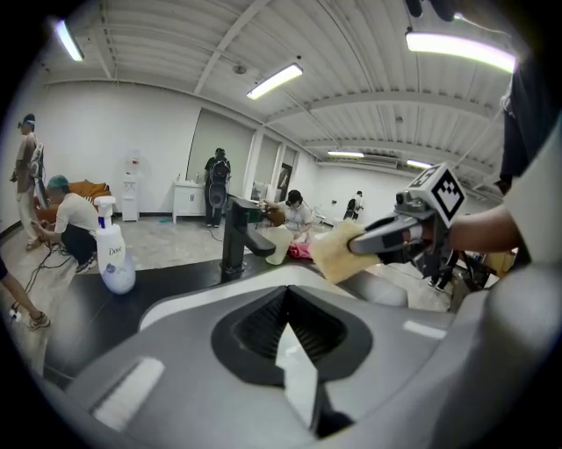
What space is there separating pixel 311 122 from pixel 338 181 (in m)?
2.648

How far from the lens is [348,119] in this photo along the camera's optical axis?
91.17 inches

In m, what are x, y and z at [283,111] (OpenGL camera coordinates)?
(-0.024, 2.669, -2.610)

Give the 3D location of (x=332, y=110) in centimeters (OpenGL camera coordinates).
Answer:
(100.8, 235.7, -218.4)

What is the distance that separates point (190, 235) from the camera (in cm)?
191.7

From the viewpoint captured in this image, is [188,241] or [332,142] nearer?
[188,241]

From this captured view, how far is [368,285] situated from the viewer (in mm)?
345

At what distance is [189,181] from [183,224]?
3.167ft

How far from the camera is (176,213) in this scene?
2.185 metres

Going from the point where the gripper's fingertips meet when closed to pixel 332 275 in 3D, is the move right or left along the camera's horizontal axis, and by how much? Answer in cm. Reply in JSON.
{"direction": "right", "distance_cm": 6.7}

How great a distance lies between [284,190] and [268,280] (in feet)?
15.586

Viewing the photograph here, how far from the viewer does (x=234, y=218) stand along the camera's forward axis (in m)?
0.273

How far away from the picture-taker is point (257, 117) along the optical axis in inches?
112.46

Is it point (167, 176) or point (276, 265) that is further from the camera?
point (167, 176)

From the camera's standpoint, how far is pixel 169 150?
2.016 m

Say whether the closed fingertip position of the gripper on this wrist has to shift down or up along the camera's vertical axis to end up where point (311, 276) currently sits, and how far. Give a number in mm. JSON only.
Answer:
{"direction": "down", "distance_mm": 102}

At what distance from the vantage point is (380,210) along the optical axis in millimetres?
3899

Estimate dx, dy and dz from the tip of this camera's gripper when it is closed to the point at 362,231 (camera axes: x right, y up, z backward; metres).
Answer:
(0.113, 0.039, -0.078)

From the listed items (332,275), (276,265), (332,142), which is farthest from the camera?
(332,142)

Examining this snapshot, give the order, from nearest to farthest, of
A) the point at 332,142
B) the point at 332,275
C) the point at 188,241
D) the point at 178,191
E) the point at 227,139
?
the point at 332,275
the point at 188,241
the point at 178,191
the point at 227,139
the point at 332,142

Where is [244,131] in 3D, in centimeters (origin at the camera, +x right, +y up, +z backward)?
(-109.3, 254.6, -313.7)

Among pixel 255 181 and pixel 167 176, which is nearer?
pixel 167 176

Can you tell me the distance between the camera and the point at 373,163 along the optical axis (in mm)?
3582

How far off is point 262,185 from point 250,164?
82.0cm

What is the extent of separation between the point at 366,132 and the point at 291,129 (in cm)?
212.7

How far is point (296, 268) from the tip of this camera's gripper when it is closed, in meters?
0.293

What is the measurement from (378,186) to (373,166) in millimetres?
726
